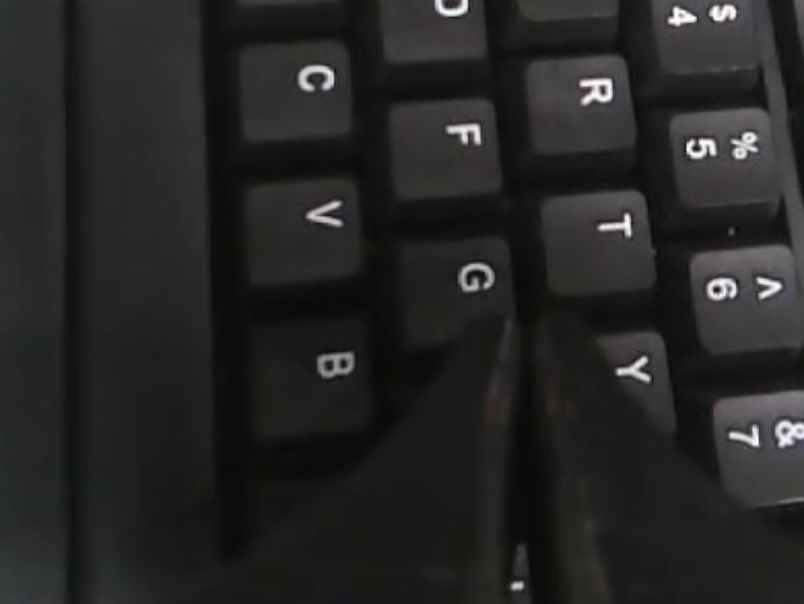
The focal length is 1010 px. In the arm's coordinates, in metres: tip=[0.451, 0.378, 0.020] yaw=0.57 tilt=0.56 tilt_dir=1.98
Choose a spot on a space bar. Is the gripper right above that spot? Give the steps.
Space bar: pixel (145, 485)
Spot straight below the gripper: (516, 436)
Gap right in the image ≈ -0.044 m
Gap up in the image ≈ -0.006 m
Image right, in the arm's axes = (cos(yaw), sin(yaw)) = (cos(0.57), sin(0.57)) = (0.842, 0.540)
Image up, in the arm's axes = (-sin(yaw), cos(yaw)) = (-0.540, 0.842)
Move = gap right × image right + gap up × image up = -0.044 × (0.842, 0.540) + (-0.006) × (-0.540, 0.842) = (-0.034, -0.029) m
New position = tip + move = (0.451, 0.378) + (-0.034, -0.029) = (0.417, 0.349) m
Length of the move = √((-0.034)² + (-0.029)²) = 0.045 m
Lined up (within 0.02 m)? 0.045 ≥ 0.02, so no
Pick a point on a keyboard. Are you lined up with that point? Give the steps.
Keyboard: pixel (370, 27)
Spot straight below the gripper: (516, 436)
Gap right in the image ≈ -0.020 m
Gap up in the image ≈ 0.053 m
Image right, in the arm's axes = (cos(yaw), sin(yaw)) = (cos(0.57), sin(0.57)) = (0.842, 0.540)
Image up, in the arm's axes = (-sin(yaw), cos(yaw)) = (-0.540, 0.842)
Move = gap right × image right + gap up × image up = -0.020 × (0.842, 0.540) + 0.053 × (-0.540, 0.842) = (-0.045, 0.034) m
New position = tip + move = (0.451, 0.378) + (-0.045, 0.034) = (0.406, 0.412) m
Length of the move = √((-0.045)² + 0.034²) = 0.056 m
Lined up (within 0.02 m)? 0.056 ≥ 0.02, so no
